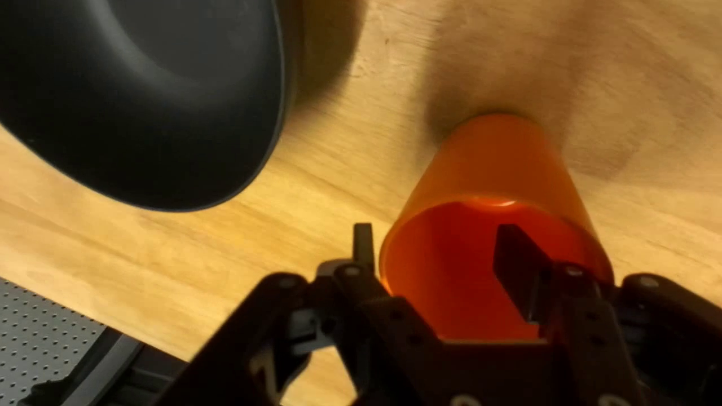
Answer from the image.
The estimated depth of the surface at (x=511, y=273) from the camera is 15.1 centimeters.
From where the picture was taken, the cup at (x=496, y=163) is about 14.1 centimeters away.
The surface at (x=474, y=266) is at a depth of 19.5 centimeters.
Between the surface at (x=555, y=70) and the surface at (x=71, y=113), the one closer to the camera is the surface at (x=555, y=70).
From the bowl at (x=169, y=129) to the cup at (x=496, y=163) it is 18.0 centimeters.
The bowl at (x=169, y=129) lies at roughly 23.1 centimeters from the camera.
